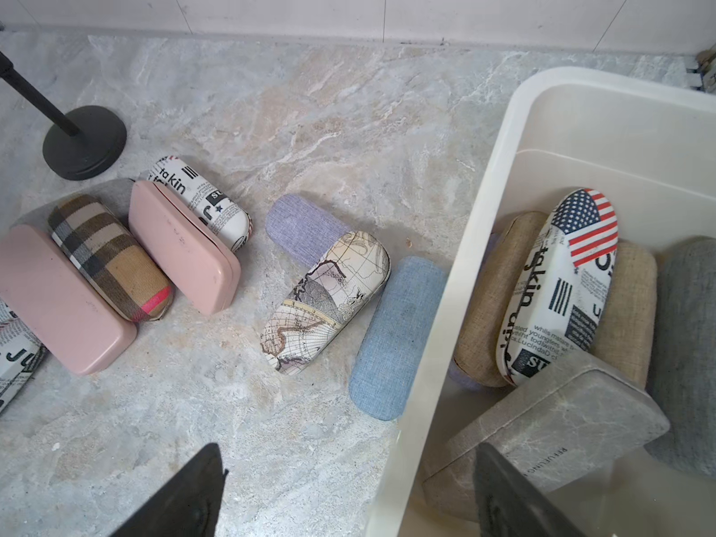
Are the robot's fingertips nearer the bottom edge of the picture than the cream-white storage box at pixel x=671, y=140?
yes

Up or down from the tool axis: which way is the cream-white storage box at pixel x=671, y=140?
up

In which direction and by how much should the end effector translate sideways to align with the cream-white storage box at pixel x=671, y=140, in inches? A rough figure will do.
9 inches right

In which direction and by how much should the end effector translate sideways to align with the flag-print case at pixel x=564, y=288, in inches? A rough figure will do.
6 inches right

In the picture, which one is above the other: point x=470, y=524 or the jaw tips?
the jaw tips

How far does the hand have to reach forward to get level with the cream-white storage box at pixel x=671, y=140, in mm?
approx. 160 millimeters

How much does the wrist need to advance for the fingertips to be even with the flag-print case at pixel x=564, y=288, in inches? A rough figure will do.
approx. 5 inches

